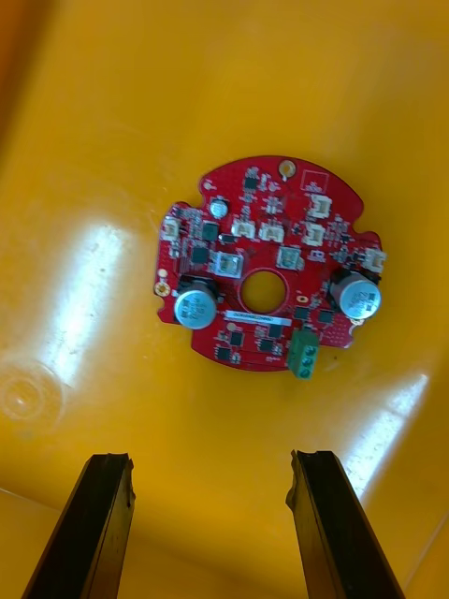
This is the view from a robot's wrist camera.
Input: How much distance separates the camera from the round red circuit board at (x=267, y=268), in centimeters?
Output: 15.0 centimeters
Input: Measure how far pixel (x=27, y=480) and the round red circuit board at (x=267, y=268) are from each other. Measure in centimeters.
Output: 15.1 centimeters
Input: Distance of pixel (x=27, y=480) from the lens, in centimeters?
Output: 17.4 centimeters
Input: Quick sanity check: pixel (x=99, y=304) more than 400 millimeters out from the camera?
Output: no
